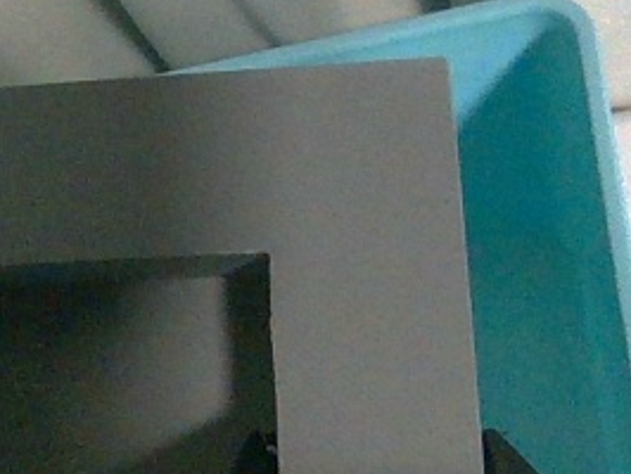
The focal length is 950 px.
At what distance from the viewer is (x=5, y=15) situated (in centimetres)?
25.3

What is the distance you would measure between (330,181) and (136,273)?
0.079 feet

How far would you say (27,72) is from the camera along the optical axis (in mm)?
275

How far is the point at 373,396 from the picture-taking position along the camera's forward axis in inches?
3.49

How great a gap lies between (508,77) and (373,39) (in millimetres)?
36

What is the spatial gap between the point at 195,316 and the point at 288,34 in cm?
16.3

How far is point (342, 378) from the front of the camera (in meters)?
0.09

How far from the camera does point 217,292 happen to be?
10.7 cm

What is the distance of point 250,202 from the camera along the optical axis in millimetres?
93

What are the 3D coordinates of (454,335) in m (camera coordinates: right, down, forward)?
(0.013, 0.009, 0.090)

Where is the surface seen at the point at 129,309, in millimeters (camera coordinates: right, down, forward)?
(-21, 8, 107)

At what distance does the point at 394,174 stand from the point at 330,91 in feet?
0.04

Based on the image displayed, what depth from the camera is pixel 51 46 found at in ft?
0.88

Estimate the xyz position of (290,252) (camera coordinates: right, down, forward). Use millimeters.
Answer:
(-3, 2, 92)

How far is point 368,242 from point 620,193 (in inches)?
4.78

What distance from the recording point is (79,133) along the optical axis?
9.4 centimetres

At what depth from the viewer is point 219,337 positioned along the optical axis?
0.349ft
